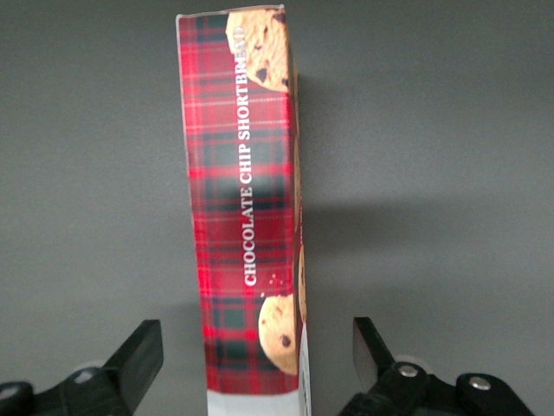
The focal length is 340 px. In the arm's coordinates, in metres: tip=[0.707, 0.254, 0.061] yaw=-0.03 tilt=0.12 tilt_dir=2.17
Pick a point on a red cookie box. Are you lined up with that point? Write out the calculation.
Red cookie box: pixel (248, 217)
Spot straight below the gripper: (254, 320)
Offset right in the picture ≈ 0.003 m
Offset up in the picture ≈ 0.052 m
Picture right, in the arm's axes = (cos(yaw), sin(yaw)) = (cos(-0.03), sin(-0.03)) = (1.000, -0.030)
Picture up, in the arm's axes = (-sin(yaw), cos(yaw)) = (0.030, 1.000)
Move = offset right · picture right + offset up · picture up = 0.003 · (1.000, -0.030) + 0.052 · (0.030, 1.000) = (0.005, 0.052) m
New position = tip + move = (0.707, 0.254) + (0.005, 0.052) = (0.712, 0.306) m
Distance to move = √(0.005² + 0.052²) = 0.052 m
Lined up (within 0.02 m)? 0.052 ≥ 0.02, so no
